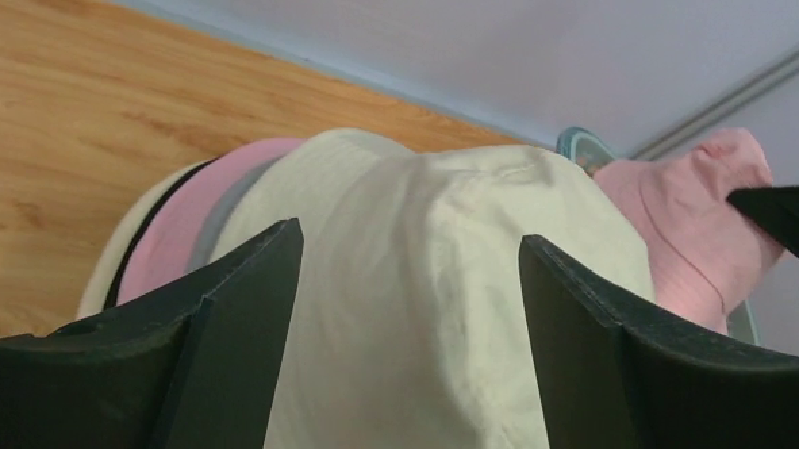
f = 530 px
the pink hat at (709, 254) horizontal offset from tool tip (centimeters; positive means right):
24.2
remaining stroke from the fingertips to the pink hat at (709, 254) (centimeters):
15.1
